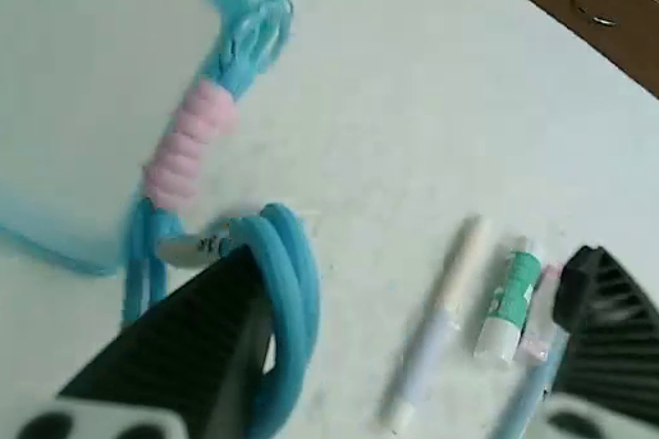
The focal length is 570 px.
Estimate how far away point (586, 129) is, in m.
0.43
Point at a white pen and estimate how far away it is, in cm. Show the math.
Location: (442, 321)
Opposite edges: (425, 318), (454, 331)
Size in pixels = sqrt((454 - 425)^2 + (331 - 318)^2) = 32 px
Real size ≈ 1.8 cm
Depth = focal length * real size / size in pixels = 570 * 1.8 / 32 = 32.1 cm
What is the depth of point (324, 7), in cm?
42.1
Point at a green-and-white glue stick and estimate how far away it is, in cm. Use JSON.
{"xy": [495, 347], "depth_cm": 31.4}
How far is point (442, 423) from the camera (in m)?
0.29
